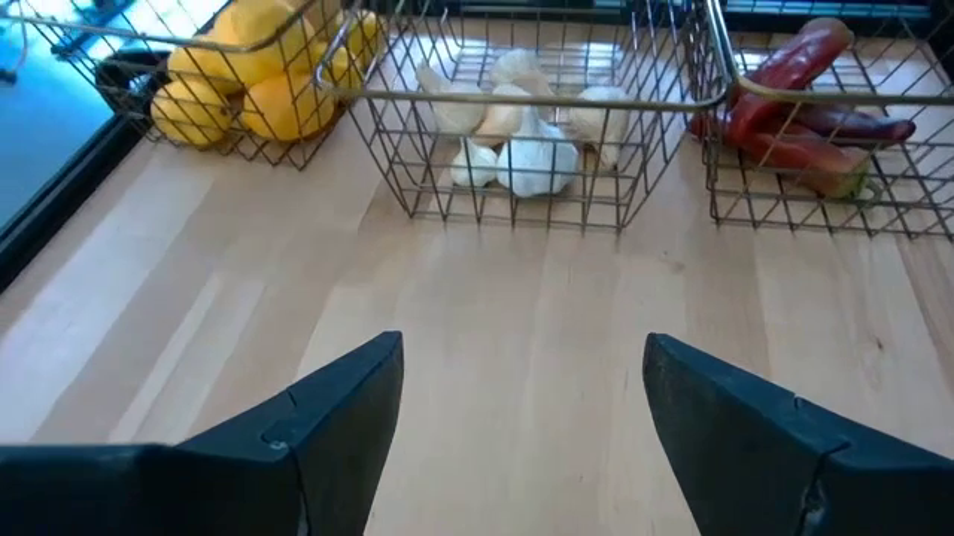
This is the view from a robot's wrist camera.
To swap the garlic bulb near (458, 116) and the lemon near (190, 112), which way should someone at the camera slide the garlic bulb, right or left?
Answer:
left
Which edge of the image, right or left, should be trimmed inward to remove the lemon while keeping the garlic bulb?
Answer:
left
